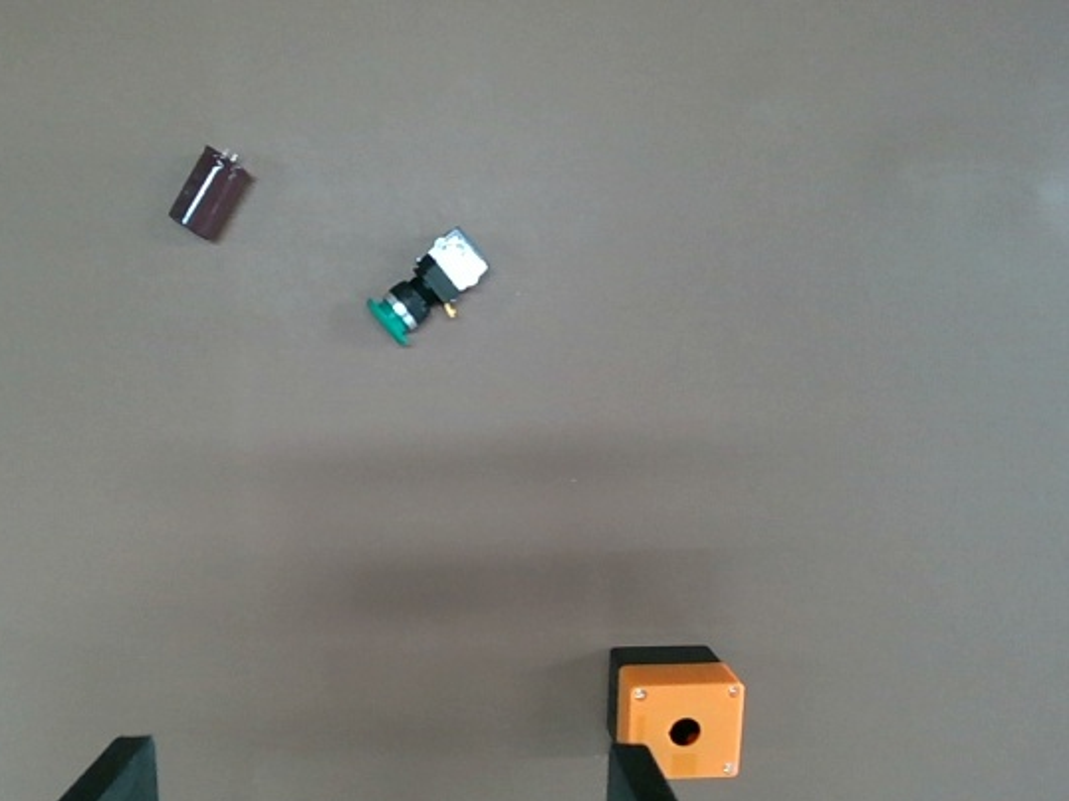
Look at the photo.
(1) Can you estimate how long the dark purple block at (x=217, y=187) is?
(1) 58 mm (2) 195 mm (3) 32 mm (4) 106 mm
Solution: (1)
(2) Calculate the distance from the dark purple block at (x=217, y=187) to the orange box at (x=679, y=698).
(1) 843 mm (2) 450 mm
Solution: (2)
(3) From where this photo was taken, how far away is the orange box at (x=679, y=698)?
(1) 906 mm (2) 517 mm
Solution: (2)
